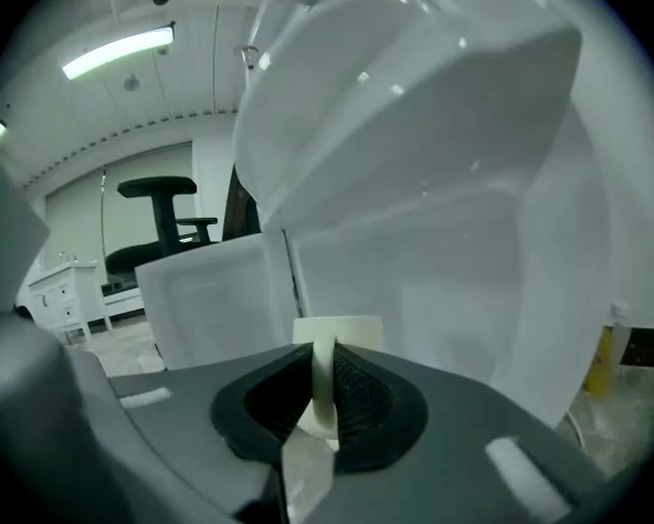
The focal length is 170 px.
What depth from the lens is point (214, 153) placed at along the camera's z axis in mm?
1855

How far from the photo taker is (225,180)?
195.9cm

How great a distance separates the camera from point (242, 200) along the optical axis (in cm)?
102.7

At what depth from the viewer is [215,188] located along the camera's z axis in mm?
1914

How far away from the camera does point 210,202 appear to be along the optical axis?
6.241 feet

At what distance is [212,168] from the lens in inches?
73.62

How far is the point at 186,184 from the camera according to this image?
36.0 cm
